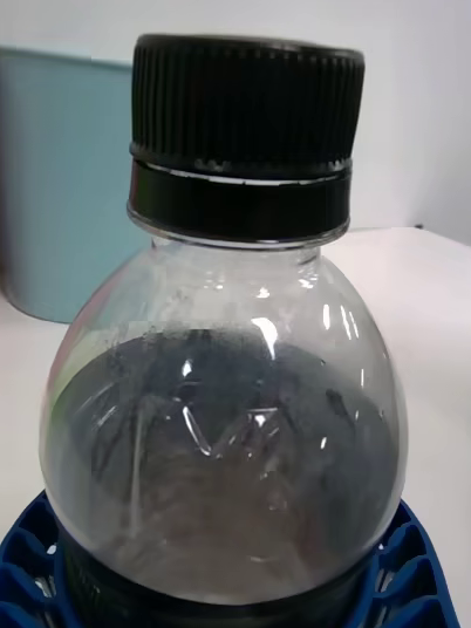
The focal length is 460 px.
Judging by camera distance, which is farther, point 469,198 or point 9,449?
point 469,198

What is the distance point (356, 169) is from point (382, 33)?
19.6cm

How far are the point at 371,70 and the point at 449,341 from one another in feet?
1.480

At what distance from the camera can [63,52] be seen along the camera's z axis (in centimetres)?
45.9

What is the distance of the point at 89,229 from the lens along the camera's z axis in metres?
0.386

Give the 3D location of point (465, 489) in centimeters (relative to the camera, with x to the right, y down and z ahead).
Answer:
(14.9, 11.4, 29.9)

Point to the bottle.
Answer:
[224, 415]

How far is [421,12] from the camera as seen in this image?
71.0cm

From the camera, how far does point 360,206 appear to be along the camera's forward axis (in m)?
0.835

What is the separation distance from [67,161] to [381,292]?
0.414m

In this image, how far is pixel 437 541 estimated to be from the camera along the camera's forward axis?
10.12 inches

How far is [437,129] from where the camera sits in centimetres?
86.2

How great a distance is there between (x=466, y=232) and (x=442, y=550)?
1.002m

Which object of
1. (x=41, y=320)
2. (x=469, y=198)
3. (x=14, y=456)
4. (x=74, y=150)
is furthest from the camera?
(x=469, y=198)

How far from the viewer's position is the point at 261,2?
55.9 centimetres

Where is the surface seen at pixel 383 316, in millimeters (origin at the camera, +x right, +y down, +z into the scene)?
(170, 4, 532)

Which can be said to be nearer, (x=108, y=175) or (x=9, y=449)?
(x=9, y=449)

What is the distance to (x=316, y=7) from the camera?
605 mm
